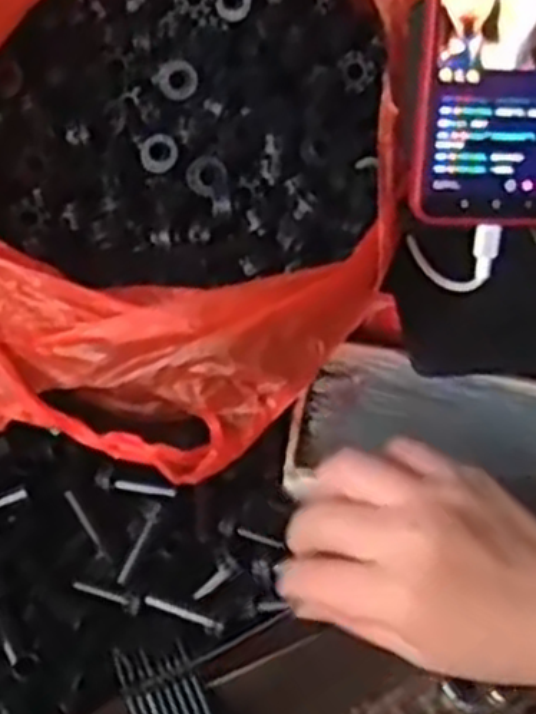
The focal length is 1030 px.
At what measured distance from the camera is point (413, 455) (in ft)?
1.31

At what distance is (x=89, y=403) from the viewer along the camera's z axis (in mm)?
469

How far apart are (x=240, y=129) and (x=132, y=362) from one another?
13.1 centimetres

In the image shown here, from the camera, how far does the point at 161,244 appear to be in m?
0.47

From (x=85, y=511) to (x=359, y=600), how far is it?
0.14 meters

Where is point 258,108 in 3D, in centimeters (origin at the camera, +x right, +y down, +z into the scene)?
(-0.5, -11.9, 49.5)

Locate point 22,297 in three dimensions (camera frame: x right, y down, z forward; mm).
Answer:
(-106, -26, 442)

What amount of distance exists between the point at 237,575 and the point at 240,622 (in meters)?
0.02

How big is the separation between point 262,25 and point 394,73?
0.266 ft

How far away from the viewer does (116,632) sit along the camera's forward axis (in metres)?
0.42

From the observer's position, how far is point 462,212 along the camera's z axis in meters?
0.46

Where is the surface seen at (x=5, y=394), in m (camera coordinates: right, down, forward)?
(-0.115, 0.017, 0.446)

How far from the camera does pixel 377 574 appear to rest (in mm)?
374

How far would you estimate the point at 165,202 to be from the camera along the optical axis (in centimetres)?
48.2

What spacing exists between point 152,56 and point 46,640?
0.28m

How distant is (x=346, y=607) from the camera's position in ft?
1.25

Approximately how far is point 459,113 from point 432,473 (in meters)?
0.16

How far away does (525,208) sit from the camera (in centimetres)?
46.9
